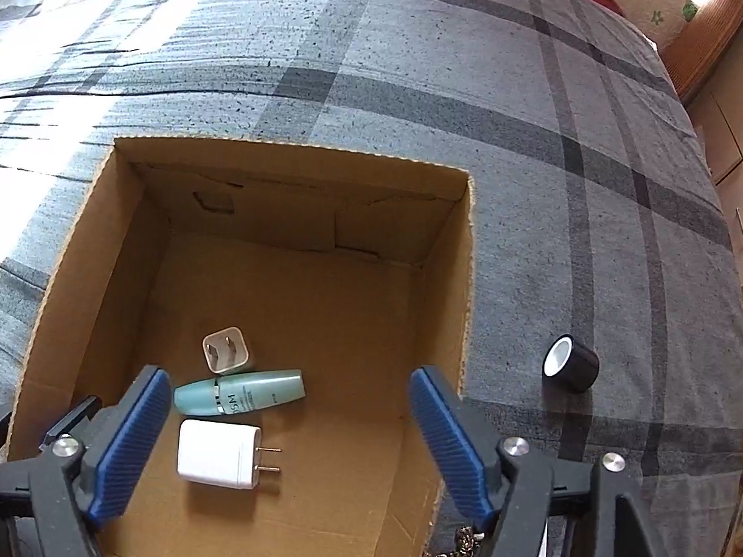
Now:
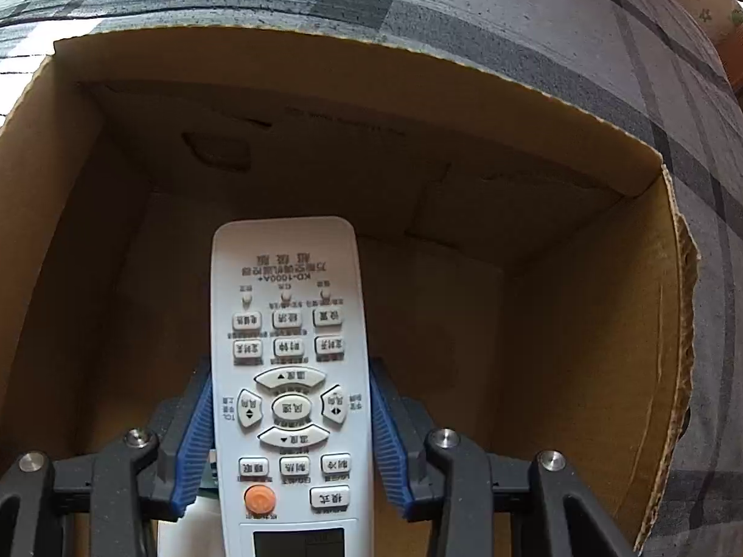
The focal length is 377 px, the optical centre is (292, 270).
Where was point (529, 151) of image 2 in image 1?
[380, 185]
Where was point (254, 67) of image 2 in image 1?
[230, 158]
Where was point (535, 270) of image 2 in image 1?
[429, 261]
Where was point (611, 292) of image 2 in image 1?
[453, 259]
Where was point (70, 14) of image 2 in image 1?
[90, 90]
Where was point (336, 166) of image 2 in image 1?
[282, 207]
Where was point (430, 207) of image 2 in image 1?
[343, 226]
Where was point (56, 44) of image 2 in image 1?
[116, 140]
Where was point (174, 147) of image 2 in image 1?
[188, 201]
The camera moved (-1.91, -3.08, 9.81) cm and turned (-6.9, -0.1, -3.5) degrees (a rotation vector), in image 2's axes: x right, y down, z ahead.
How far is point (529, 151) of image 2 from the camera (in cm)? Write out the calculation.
Match in image 1: (380, 185)
Lens distortion: too large to triangulate
Depth by eye ≈ 9.2 cm
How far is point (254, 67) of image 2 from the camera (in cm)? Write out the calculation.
Match in image 1: (230, 158)
Lens distortion: too large to triangulate
Depth by eye ≈ 9.7 cm
